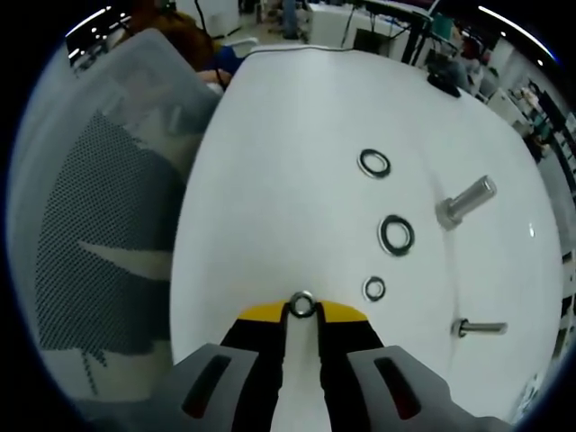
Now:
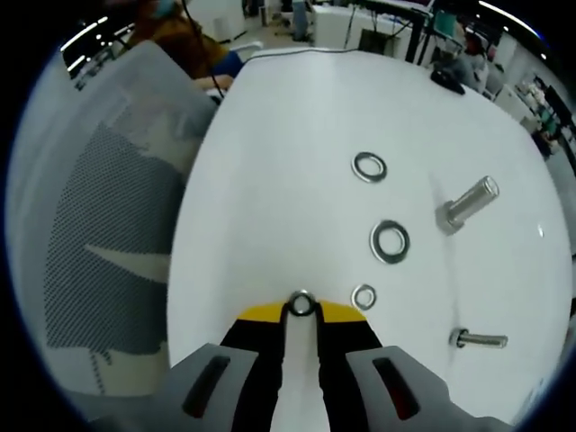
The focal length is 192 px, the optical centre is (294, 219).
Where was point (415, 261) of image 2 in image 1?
[419, 254]
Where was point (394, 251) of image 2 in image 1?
[400, 244]
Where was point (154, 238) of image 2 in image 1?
[150, 235]
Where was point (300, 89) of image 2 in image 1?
[302, 85]
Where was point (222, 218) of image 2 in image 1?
[227, 211]
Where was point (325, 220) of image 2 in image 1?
[333, 214]
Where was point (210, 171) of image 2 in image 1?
[212, 163]
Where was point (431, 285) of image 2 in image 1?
[434, 278]
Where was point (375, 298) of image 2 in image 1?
[384, 289]
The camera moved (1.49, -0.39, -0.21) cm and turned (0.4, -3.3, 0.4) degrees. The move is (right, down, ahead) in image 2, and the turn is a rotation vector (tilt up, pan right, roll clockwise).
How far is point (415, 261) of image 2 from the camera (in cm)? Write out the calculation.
Same point in image 1: (419, 254)
Lens distortion: too large to triangulate
Estimated depth ≈ 12.9 cm
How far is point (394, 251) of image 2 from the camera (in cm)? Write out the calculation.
Same point in image 1: (400, 244)
Lens distortion: too large to triangulate
Estimated depth ≈ 13.4 cm
